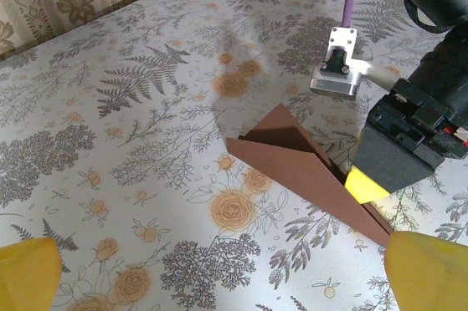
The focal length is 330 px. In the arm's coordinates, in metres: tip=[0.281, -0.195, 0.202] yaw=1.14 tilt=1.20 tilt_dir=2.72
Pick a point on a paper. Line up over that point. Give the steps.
Paper: pixel (304, 170)
Where the gripper would land: below the picture
Gap right in the picture ≈ 0.071 m
Gap up in the picture ≈ 0.133 m
Picture right, in the arm's axes = (cos(yaw), sin(yaw)) = (cos(1.14), sin(1.14)) = (0.418, 0.909)
Picture up, in the arm's axes = (-sin(yaw), cos(yaw)) = (-0.909, 0.418)
Move = gap right · picture right + gap up · picture up = 0.071 · (0.418, 0.909) + 0.133 · (-0.909, 0.418) = (-0.091, 0.120) m
Goal = tip + move = (0.281, -0.195) + (-0.091, 0.120) = (0.190, -0.075) m
Distance to move = √((-0.091)² + 0.120²) = 0.151 m
Lined up already (within 0.02 m)? 0.151 ≥ 0.02, so no
